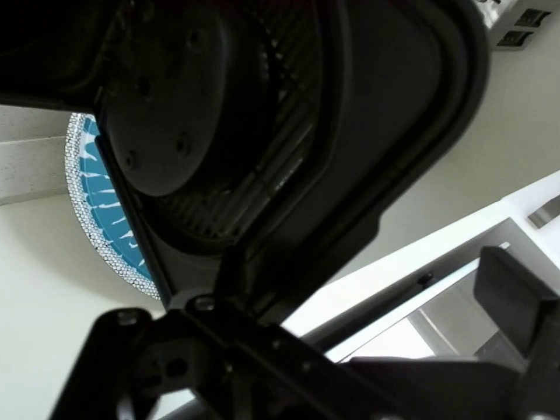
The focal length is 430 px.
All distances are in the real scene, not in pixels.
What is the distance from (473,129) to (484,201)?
0.635 feet

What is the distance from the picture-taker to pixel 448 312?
312 millimetres

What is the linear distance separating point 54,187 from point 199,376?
0.62 metres

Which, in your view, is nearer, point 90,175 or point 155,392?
point 155,392

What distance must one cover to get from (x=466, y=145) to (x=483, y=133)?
5.3 cm

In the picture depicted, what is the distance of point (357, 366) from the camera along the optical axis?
94mm

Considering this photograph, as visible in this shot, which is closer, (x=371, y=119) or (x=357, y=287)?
(x=371, y=119)

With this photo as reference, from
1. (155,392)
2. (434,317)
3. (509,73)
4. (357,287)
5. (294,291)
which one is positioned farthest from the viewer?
(509,73)

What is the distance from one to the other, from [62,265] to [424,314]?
1.603 feet

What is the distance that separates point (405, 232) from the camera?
0.94 metres

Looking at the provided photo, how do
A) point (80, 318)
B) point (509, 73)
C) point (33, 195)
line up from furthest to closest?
point (509, 73) → point (33, 195) → point (80, 318)

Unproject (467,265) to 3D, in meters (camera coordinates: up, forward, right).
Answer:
(-0.045, 0.352, 0.154)

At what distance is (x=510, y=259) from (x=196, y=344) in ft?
0.35

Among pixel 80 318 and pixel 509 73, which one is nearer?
pixel 80 318

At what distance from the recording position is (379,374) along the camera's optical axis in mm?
91

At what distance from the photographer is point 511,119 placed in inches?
41.50

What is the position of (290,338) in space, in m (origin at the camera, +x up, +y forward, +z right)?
(-0.028, 0.094, 0.002)

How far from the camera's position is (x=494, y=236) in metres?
0.40

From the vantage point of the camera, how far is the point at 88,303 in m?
0.57

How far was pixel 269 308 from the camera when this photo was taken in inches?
5.53

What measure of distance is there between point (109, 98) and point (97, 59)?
28 millimetres

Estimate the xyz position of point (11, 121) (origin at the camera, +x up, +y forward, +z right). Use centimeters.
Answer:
(12.8, 62.2, -39.0)

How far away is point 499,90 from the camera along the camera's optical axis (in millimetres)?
1057
